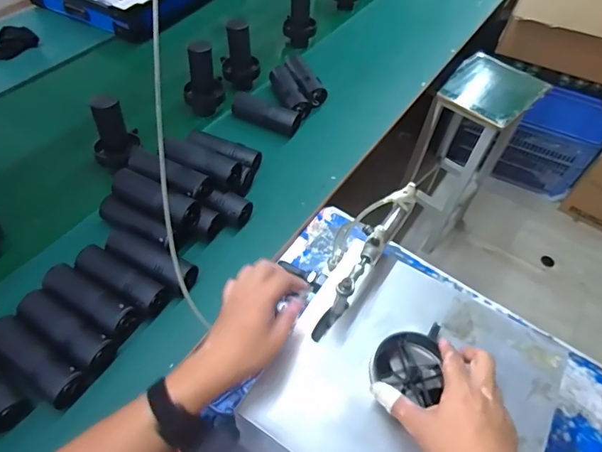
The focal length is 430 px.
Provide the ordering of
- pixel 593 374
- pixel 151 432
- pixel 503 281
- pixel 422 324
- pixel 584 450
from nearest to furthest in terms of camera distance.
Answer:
pixel 151 432, pixel 422 324, pixel 584 450, pixel 593 374, pixel 503 281

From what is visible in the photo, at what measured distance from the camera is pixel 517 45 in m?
1.677

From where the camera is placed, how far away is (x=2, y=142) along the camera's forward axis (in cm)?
112.5

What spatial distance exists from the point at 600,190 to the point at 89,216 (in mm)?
1900

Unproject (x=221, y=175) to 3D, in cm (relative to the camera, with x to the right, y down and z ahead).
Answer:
(-15.1, -9.4, 80.1)

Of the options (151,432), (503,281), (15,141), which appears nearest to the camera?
(151,432)

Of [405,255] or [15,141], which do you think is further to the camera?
[15,141]

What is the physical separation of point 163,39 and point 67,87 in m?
0.346

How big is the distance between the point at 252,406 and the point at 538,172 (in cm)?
188.9

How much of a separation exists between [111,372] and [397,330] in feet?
1.421

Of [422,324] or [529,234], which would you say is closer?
[422,324]

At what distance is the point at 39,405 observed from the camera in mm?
586

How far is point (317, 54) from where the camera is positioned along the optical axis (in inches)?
49.84

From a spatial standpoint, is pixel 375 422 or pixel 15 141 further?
pixel 15 141

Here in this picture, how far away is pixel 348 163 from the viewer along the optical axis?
96.8 cm

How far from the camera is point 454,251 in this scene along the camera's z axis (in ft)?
5.828

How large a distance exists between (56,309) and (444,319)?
564 mm

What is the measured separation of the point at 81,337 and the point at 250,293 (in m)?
0.313

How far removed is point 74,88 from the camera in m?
1.205

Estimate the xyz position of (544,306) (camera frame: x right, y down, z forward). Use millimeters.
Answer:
(919, 306, 1708)

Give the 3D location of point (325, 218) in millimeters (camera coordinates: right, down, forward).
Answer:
(48, -15, 875)

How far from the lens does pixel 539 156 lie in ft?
6.318

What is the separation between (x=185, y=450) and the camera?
1.419 ft
